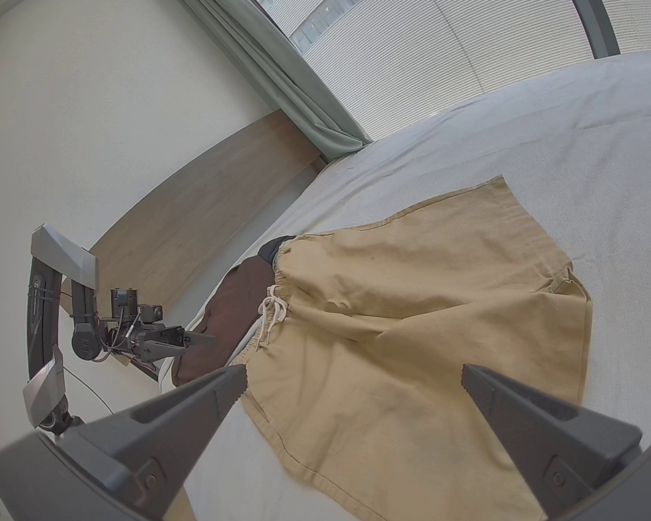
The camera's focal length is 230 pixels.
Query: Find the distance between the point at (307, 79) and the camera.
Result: approx. 1.020 m
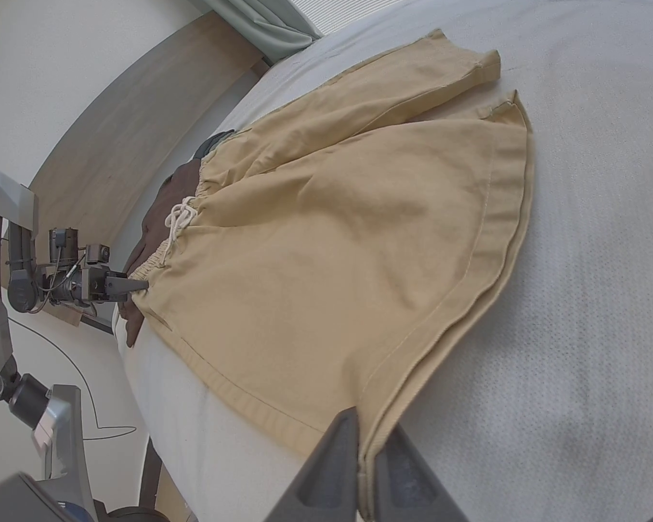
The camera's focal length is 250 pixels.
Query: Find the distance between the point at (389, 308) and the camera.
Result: approx. 0.122 m
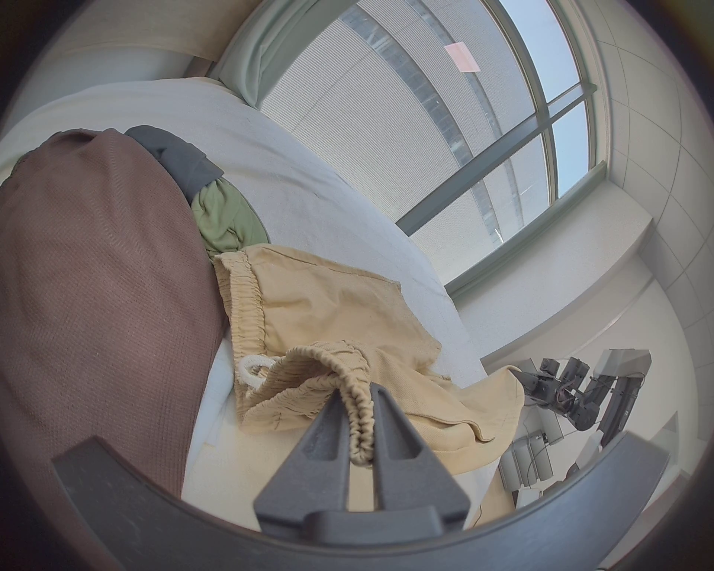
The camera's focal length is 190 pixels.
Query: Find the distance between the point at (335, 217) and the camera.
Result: approx. 0.519 m
